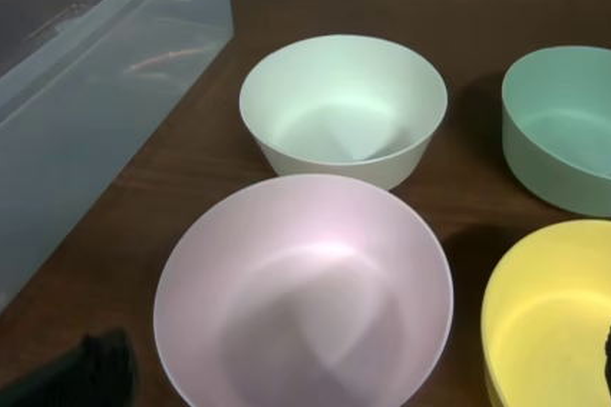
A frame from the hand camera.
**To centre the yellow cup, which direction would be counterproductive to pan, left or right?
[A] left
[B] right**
[A]

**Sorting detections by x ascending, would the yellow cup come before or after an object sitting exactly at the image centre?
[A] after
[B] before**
[A]

